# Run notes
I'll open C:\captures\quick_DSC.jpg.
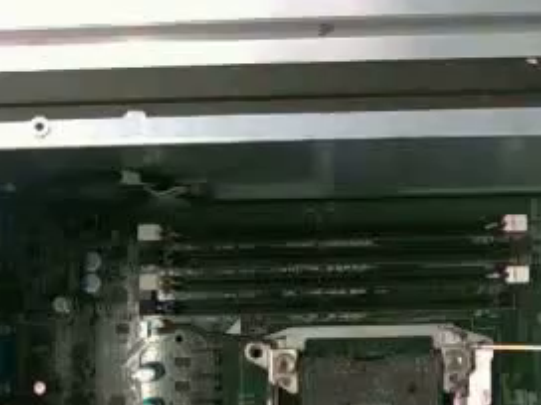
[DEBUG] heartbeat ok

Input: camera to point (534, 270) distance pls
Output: 321 mm
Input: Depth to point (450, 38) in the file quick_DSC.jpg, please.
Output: 360 mm
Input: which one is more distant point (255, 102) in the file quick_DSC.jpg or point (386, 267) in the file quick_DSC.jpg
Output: Point (386, 267) in the file quick_DSC.jpg
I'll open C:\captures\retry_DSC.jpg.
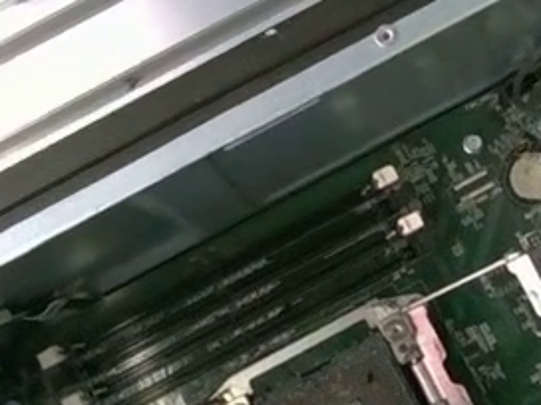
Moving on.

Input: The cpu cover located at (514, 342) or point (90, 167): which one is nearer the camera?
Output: Point (90, 167)
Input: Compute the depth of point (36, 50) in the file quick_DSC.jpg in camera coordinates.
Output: 381 mm
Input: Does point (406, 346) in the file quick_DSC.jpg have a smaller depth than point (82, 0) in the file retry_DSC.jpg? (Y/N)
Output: Y
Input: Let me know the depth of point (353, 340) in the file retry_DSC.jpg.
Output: 311 mm
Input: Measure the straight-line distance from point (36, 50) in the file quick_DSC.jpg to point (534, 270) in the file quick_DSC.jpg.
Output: 246 mm
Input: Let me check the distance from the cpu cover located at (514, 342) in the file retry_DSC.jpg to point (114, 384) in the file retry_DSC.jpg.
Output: 161 mm
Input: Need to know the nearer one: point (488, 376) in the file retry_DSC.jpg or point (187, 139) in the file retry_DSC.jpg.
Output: Point (187, 139) in the file retry_DSC.jpg
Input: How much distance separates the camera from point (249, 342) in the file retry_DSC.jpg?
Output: 315 mm
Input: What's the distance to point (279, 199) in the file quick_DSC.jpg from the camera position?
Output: 336 mm
